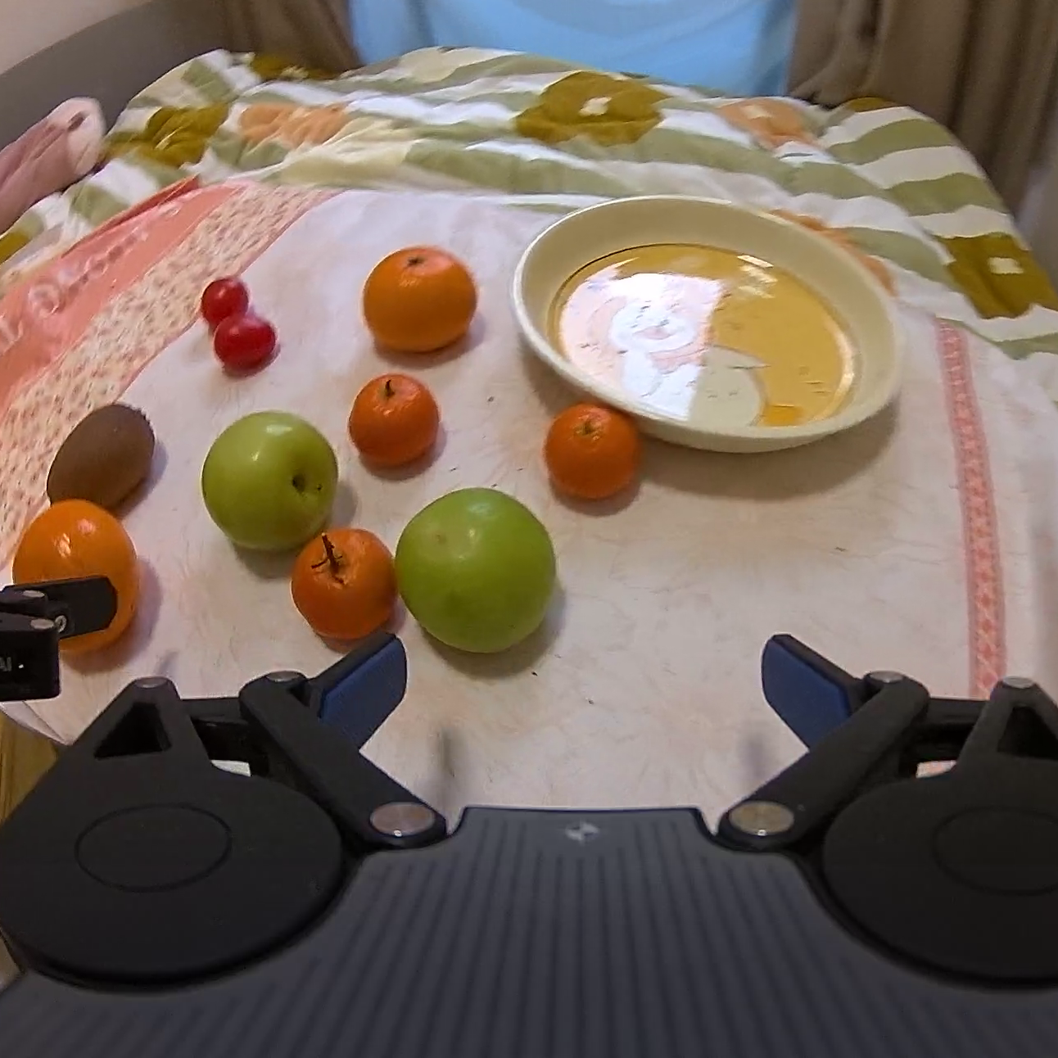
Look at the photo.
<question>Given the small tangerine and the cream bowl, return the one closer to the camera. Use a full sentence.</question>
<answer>Of the small tangerine and the cream bowl, the camera is closer to the small tangerine.</answer>
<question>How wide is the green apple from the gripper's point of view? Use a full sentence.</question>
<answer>Width-wise, the green apple comes in at 5.0 centimeters.</answer>
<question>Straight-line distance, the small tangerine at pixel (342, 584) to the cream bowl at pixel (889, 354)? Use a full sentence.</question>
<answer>Going straight from the small tangerine to the cream bowl covers 25.8 centimeters.</answer>
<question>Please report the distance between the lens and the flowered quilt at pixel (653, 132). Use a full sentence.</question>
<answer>The flowered quilt has a depth from the camera of 77.7 centimeters.</answer>
